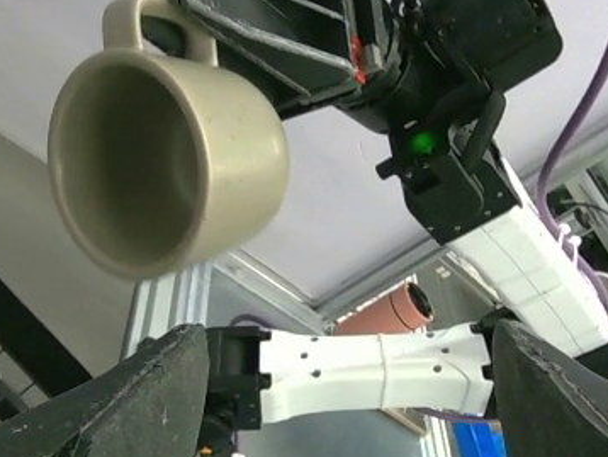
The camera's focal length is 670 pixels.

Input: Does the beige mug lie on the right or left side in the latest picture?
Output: Left.
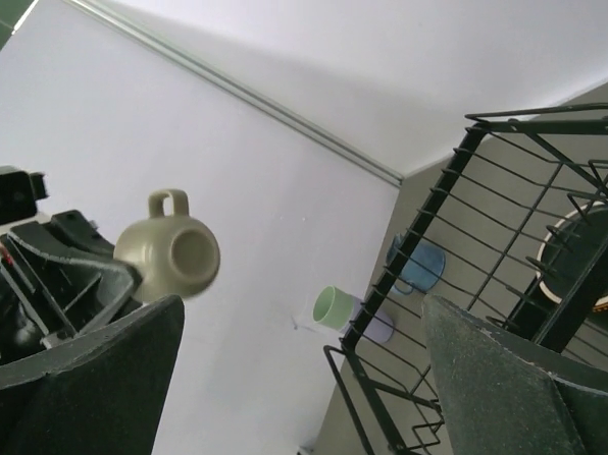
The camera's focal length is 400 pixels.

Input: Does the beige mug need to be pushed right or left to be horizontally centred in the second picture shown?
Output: Right.
